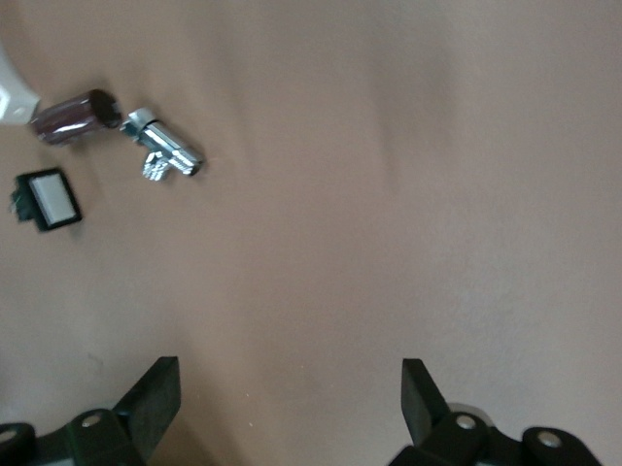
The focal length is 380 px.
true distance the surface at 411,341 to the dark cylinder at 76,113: 30.2 cm.
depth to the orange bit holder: Not in frame.
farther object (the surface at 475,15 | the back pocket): Not in this picture.
